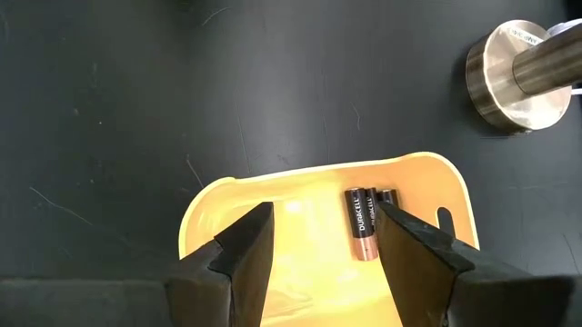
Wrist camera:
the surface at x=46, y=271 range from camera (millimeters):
170
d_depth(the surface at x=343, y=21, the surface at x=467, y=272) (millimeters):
177
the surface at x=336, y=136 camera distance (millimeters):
218
